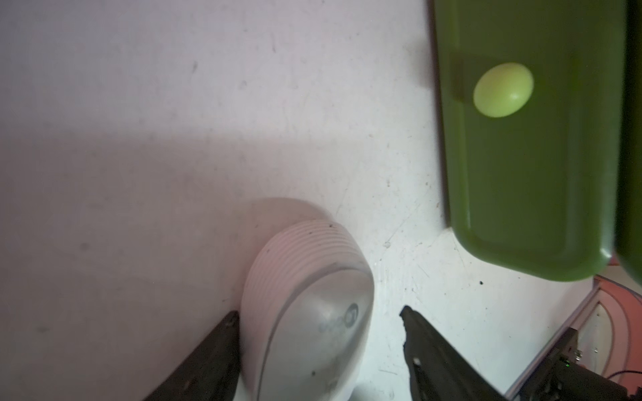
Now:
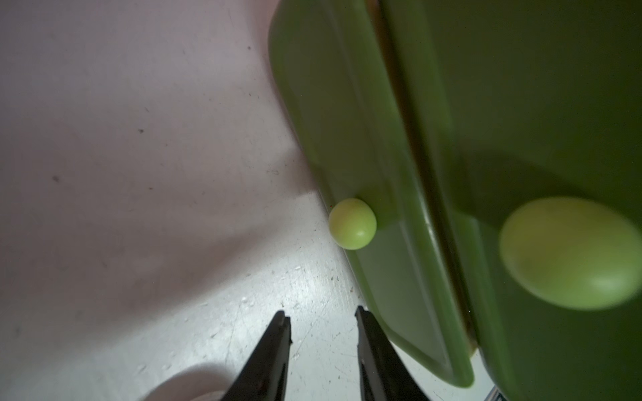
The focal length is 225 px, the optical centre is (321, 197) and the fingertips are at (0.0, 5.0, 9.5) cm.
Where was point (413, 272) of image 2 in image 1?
[568, 139]
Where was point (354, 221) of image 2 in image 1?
[509, 82]
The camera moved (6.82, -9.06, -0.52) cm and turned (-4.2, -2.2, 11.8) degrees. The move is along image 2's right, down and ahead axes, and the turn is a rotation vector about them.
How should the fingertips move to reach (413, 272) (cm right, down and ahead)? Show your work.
Same point in image 1: (568, 139)
Lens distortion: small
Without the rotation = (568, 139) rotated by (4.2, 2.2, -11.8) degrees = (576, 64)
Parallax in y = 64 - 272 = -208 px
Pixels from centre = 64 - 197 = -133 px
Depth = (focal length · move down - pixels from centre · move ahead) / parallax = (225 · (-9.06) - (-133) · (-0.52)) / (-208) = (-2038.5 - 69.16) / (-208) = -2107.66 / (-208) = 10.1 cm
Right of the camera ≈ 4.1 cm
Down from the camera ≈ 3.2 cm
From the fingertips = (right, down, depth) - fingertips = (4.1, 3.2, 10.1) - (0.0, 5.0, 9.5) = (4.1, -1.8, 0.6) cm
Would closing now pinch that exact spot? maybe
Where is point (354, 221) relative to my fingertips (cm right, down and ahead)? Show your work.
Same point in image 1: (509, 82)
Lens distortion: small
Without the rotation = (509, 82) rotated by (4.2, 2.2, -11.8) degrees = (502, 15)
Parallax in y = 15 - 221 = -206 px
Pixels from centre = 15 - 197 = -182 px
Depth = (focal length · move down - pixels from centre · move ahead) / parallax = (225 · (-9.06) - (-182) · (-0.52)) / (-206) = (-2038.5 - 94.64) / (-206) = -2133.14 / (-206) = 10.4 cm
Right of the camera = (x - centre x) · depth / focal length = (354 - 321) · 10.4 / 225 = 1.5 cm
Down from the camera = (y - centre y) · depth / focal length = (221 - 197) · 10.4 / 225 = 1.1 cm
From the fingertips = (right, down, depth) - fingertips = (1.5, 1.1, 10.4) - (0.0, 5.0, 9.5) = (1.5, -3.9, 0.9) cm
Would closing now pinch that exact spot? no
